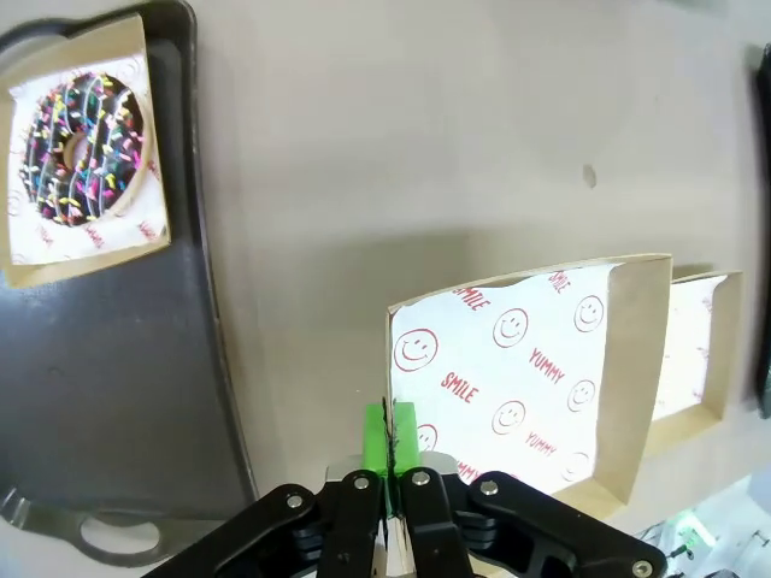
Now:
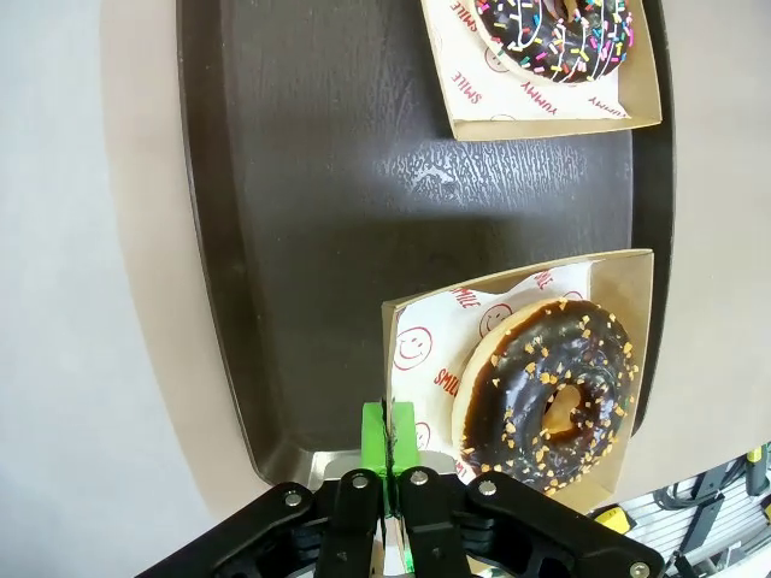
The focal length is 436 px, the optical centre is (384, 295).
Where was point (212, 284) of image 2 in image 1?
out of view
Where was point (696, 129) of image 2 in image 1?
[295, 223]
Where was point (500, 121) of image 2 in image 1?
[58, 262]
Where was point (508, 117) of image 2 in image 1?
[67, 257]
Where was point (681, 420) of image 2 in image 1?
hidden
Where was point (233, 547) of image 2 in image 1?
on the gripper
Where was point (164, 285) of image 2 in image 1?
out of view
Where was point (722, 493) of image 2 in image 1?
out of view
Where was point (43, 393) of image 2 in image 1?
out of view
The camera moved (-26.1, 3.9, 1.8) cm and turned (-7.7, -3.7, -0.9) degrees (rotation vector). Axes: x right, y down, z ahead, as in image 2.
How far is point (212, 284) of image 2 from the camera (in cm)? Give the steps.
Match in image 1: out of view, so can't triangulate
Depth by eye ≈ 23.6 cm
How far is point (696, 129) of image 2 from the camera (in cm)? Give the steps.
Match in image 1: (295, 223)
Lens distortion: too large to triangulate
Depth by eye ≈ 23.9 cm
